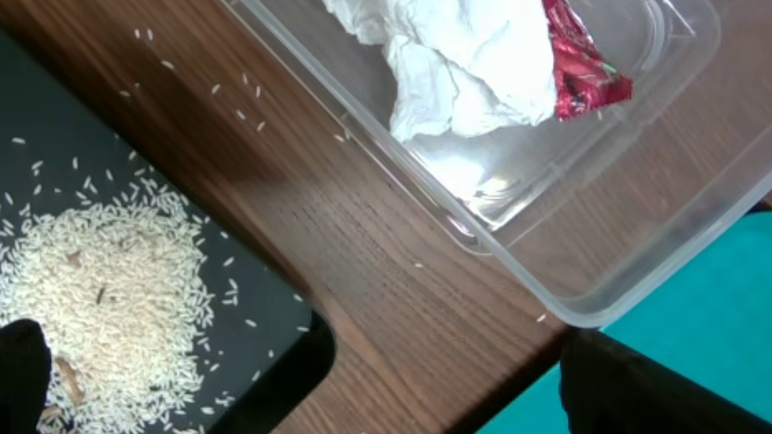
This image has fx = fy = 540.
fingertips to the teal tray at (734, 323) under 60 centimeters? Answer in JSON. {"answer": true}
